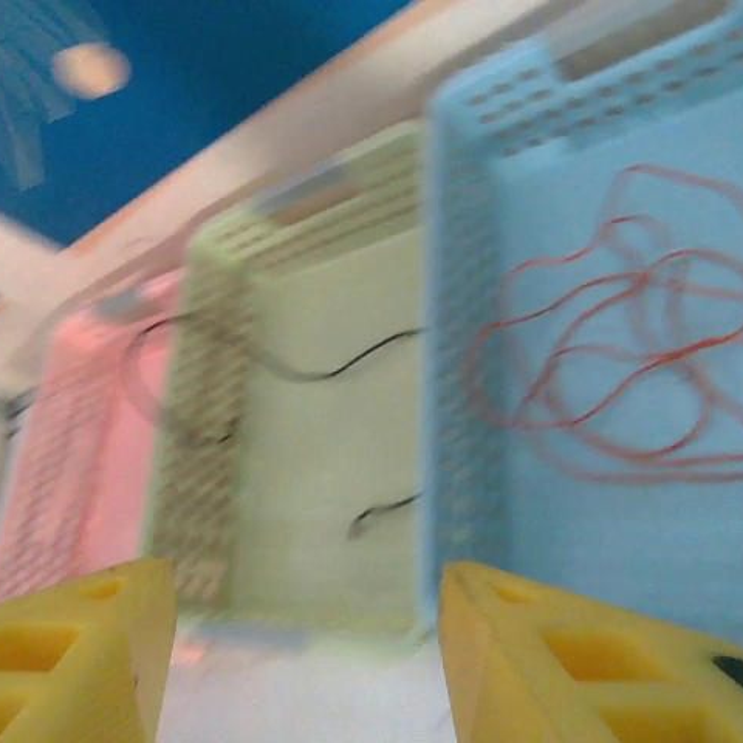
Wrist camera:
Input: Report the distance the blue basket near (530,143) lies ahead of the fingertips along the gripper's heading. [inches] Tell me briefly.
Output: I'd say 12.7 inches.
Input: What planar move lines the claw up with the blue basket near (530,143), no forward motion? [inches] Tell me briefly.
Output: Slide 5.3 inches right and 1.2 inches up.
